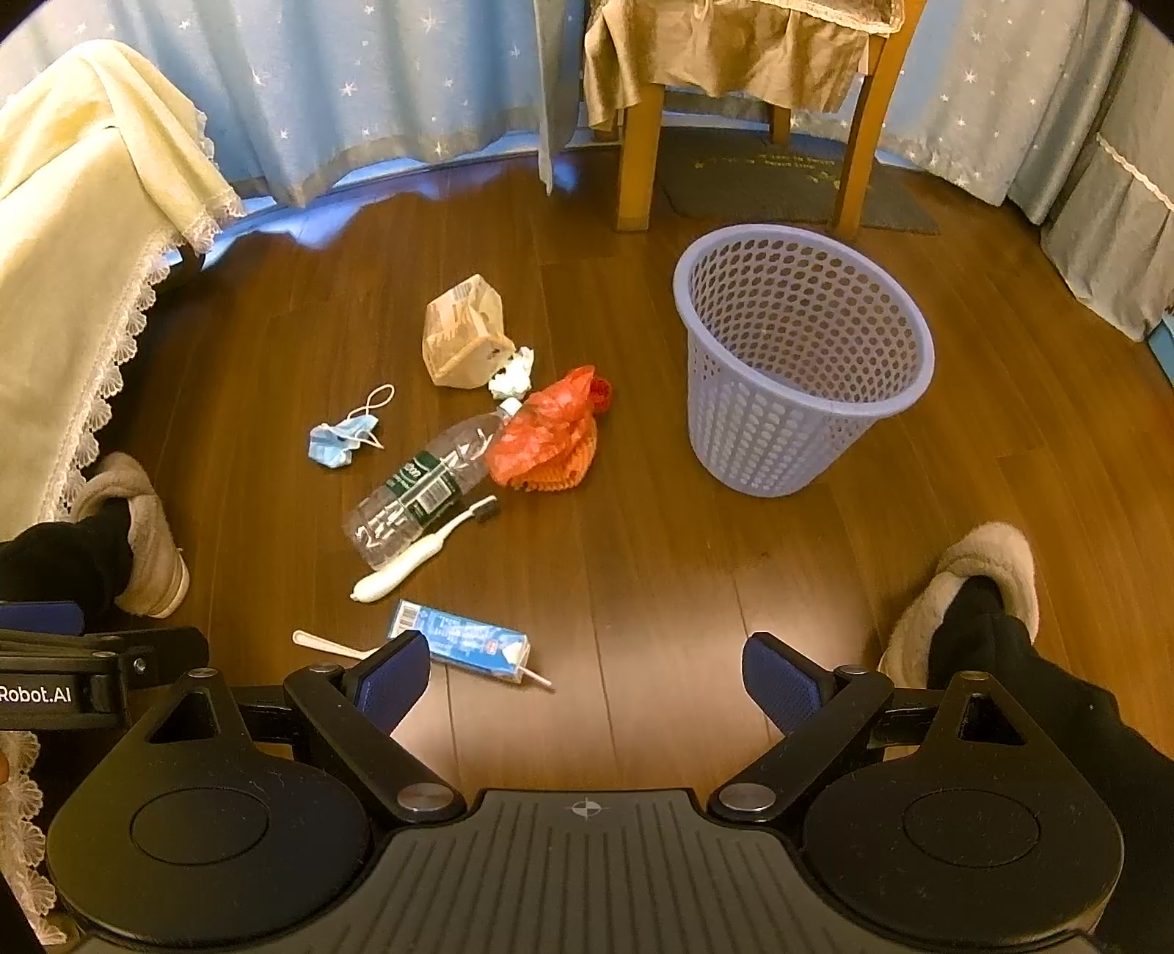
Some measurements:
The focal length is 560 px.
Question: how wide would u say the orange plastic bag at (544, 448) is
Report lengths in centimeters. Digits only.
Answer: 9.1

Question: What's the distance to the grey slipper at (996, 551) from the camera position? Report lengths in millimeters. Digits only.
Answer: 425

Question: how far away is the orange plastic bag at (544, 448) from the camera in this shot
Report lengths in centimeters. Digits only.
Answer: 53.3

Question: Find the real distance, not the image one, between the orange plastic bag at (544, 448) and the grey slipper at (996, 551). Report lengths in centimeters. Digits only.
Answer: 45.7

